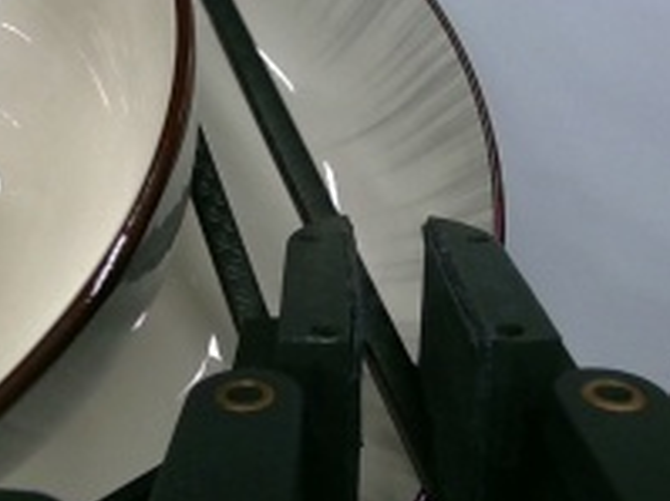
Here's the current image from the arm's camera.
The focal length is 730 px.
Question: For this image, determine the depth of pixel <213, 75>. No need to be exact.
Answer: 15 centimeters

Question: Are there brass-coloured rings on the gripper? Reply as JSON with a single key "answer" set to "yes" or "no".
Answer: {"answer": "yes"}

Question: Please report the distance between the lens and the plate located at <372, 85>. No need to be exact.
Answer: 14 centimeters

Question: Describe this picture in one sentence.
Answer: A dark two-fingered gripper is held over a pale plate, with a cream bowl with a brown rim at the left, against a plain light surface.

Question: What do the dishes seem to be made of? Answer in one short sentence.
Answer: They seem to be made of glazed ceramic.

